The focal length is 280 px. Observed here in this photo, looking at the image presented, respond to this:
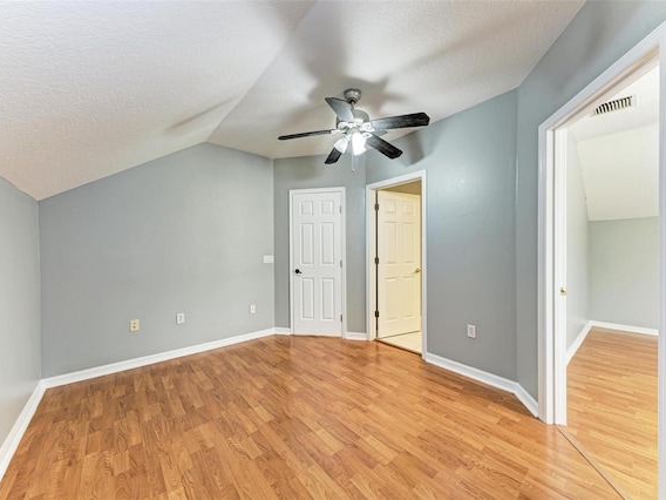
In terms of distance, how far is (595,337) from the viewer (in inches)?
149

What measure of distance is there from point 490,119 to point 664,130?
1.60 metres

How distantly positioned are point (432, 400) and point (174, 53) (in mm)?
2825

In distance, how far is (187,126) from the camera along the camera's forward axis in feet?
8.29

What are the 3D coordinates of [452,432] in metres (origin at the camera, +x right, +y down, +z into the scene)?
(0.77, 1.19, 1.83)

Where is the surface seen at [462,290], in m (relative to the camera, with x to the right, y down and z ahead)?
(1.24, 0.39, 2.70)

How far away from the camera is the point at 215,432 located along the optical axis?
6.10 feet

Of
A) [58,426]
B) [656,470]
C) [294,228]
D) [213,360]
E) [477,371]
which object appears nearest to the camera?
[656,470]

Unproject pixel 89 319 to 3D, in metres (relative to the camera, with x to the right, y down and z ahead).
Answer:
(-2.35, 0.67, 2.72)

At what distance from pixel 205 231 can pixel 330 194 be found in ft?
5.43

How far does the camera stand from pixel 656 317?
12.7ft

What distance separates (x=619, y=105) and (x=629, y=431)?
2474 mm

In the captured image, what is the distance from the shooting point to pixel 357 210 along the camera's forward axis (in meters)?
3.73

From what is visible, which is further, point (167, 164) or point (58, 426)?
point (167, 164)

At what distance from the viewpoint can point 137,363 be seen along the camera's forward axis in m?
2.93

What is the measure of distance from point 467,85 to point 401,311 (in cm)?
278

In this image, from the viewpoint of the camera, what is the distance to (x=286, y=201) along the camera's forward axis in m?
3.97

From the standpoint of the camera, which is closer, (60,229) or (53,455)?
(53,455)

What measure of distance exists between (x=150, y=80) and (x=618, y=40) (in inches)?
91.3

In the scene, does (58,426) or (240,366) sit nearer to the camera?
(58,426)

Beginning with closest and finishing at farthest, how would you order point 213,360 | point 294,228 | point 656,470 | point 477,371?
1. point 656,470
2. point 477,371
3. point 213,360
4. point 294,228

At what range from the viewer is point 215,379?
2.62 meters

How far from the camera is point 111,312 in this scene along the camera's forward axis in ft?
9.30
